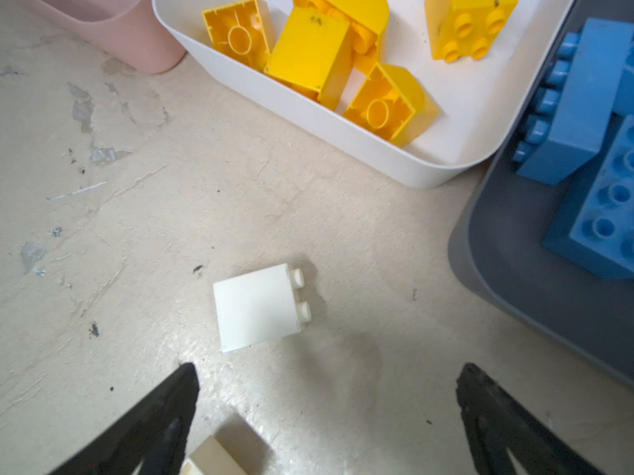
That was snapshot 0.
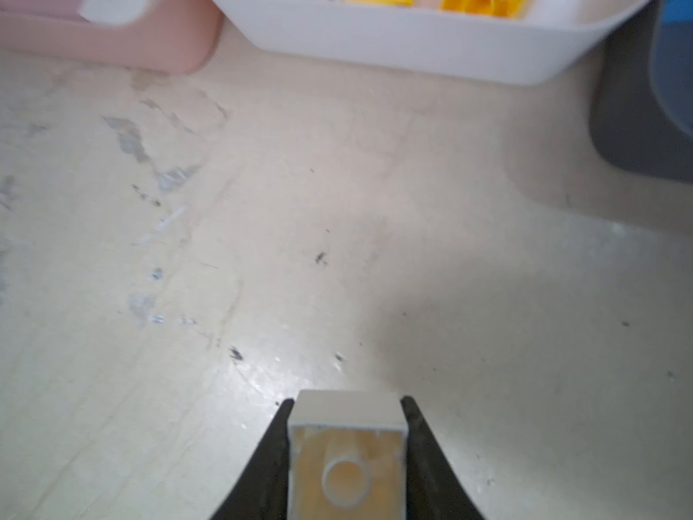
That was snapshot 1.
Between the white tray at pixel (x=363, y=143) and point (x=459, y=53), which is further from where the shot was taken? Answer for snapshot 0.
point (x=459, y=53)

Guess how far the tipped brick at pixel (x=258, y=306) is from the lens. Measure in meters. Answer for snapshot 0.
0.130 metres

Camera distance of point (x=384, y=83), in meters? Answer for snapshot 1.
0.151 metres

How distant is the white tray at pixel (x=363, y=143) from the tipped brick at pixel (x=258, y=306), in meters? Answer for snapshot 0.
0.088 metres

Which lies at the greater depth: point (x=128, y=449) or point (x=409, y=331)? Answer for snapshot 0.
point (x=409, y=331)

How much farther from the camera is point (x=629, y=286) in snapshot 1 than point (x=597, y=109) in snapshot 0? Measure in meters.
0.022 metres

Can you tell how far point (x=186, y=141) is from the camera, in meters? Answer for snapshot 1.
0.167 metres

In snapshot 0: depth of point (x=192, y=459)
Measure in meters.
0.116 metres

